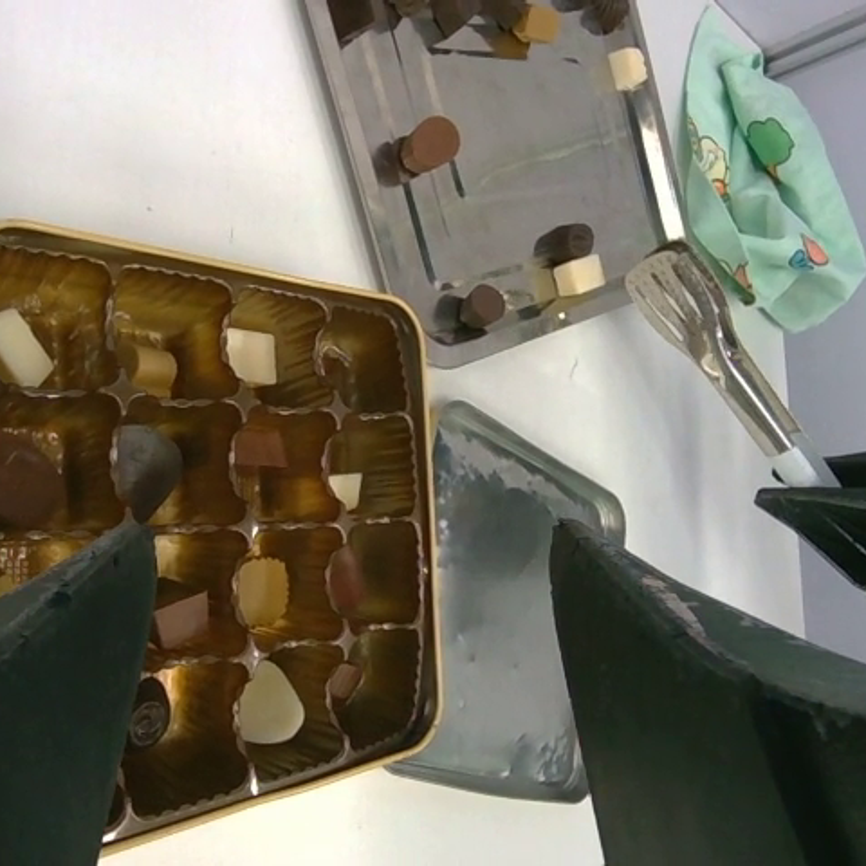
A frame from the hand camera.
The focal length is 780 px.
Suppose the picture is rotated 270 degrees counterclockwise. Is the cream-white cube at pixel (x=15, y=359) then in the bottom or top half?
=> top
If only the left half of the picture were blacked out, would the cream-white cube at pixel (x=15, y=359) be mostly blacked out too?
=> yes
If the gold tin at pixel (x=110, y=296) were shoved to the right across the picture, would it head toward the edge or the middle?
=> the middle
